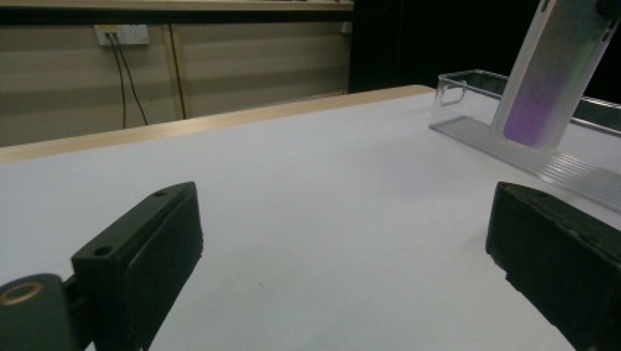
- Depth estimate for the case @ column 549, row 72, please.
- 24.0 cm
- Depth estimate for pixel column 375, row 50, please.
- 140.6 cm
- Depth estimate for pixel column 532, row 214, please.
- 7.9 cm
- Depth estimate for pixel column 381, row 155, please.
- 37.5 cm
